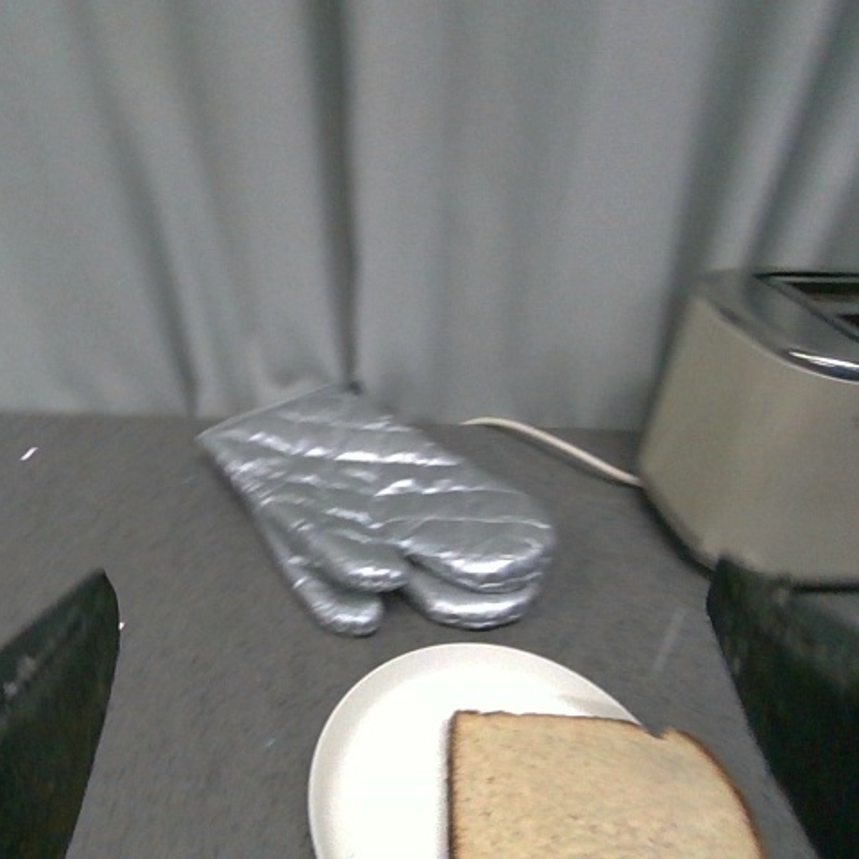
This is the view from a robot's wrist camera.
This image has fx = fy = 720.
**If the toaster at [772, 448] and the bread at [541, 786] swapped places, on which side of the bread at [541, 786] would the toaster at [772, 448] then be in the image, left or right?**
Left

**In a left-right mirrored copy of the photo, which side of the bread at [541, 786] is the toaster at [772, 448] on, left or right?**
Left

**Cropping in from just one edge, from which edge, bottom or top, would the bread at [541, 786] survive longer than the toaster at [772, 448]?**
Top

